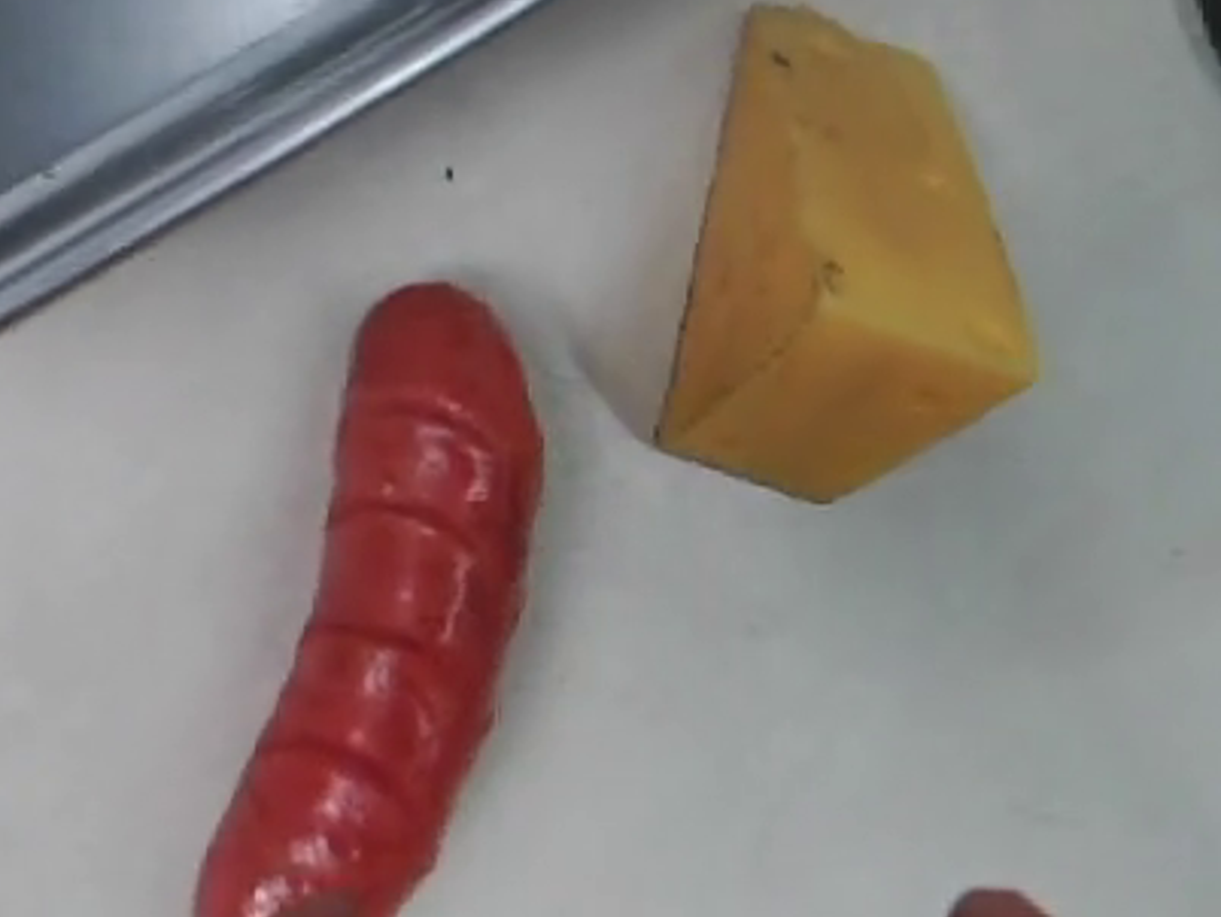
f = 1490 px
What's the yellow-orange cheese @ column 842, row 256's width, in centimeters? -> The breadth of the yellow-orange cheese @ column 842, row 256 is about 4.9 centimeters.
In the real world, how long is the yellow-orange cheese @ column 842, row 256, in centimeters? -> Measured end to end, the yellow-orange cheese @ column 842, row 256 is approximately 7.0 centimeters.
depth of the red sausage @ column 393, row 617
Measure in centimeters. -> The depth of the red sausage @ column 393, row 617 is 18.5 centimeters.
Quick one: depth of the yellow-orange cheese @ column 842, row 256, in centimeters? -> The z-distance from the camera to the yellow-orange cheese @ column 842, row 256 is 19.0 centimeters.
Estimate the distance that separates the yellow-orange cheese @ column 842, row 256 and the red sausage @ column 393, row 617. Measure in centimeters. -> The 3D distance between the yellow-orange cheese @ column 842, row 256 and the red sausage @ column 393, row 617 comes to 7.3 centimeters.
